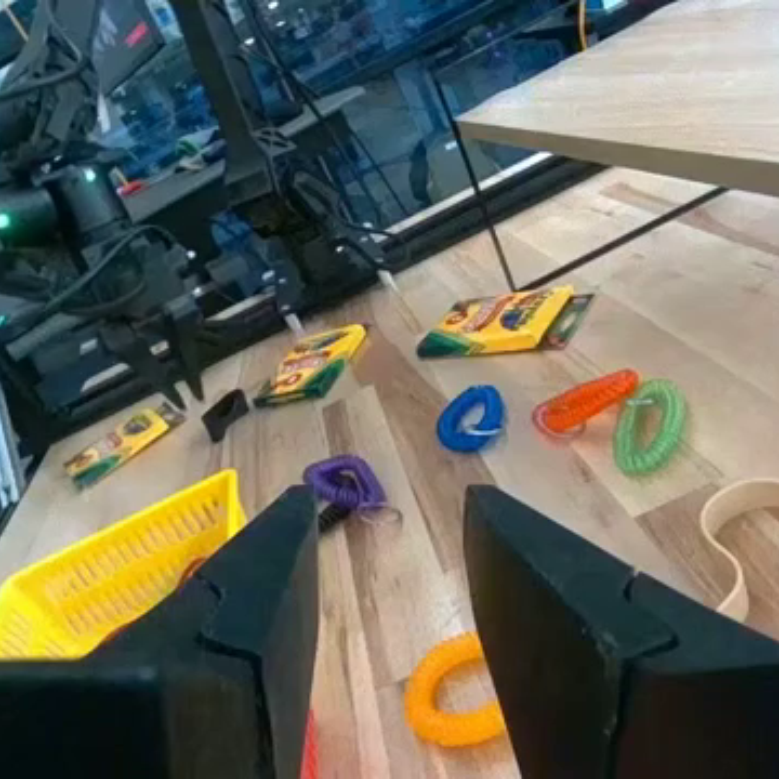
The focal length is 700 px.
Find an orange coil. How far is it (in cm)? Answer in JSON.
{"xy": [593, 397], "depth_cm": 37.9}
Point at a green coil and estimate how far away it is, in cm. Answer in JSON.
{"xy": [637, 461], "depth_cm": 32.8}
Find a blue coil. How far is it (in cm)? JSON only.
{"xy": [464, 440], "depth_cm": 40.6}
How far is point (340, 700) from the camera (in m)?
0.30
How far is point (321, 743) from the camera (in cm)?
28.2
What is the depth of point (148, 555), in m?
0.40
